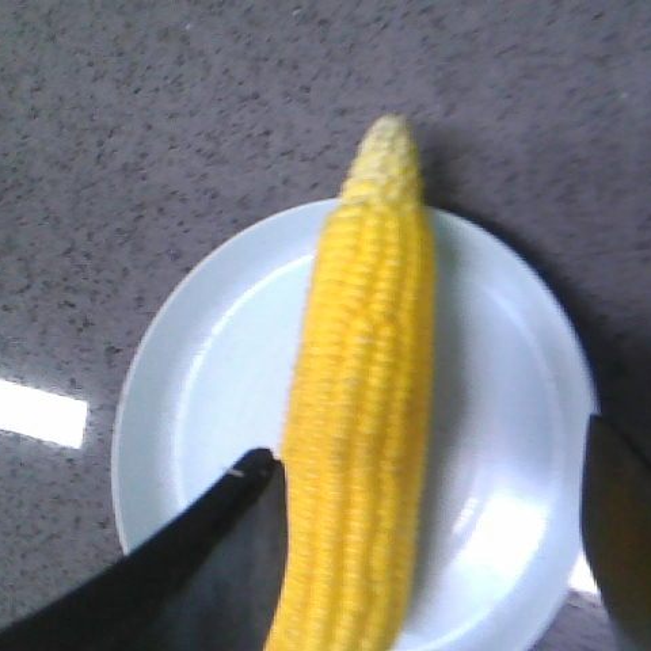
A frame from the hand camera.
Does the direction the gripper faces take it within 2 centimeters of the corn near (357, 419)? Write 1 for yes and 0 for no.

0

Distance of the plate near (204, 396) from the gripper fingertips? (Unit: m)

The distance separating the plate near (204, 396) from the fingertips is 0.175 meters.

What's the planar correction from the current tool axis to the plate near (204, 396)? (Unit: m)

Aligning the claw with the plate near (204, 396) in the gripper's own frame takes 0.092 meters to the left and 0.055 meters down.

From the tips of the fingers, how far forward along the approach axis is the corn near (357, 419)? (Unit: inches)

The forward offset of the corn near (357, 419) from the gripper's fingertips along the approach axis is 3.0 inches.

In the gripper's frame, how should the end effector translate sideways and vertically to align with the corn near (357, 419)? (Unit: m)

To center the corn near (357, 419) on the tool axis, the gripper moves 0.023 meters to the left and 0.029 meters down.

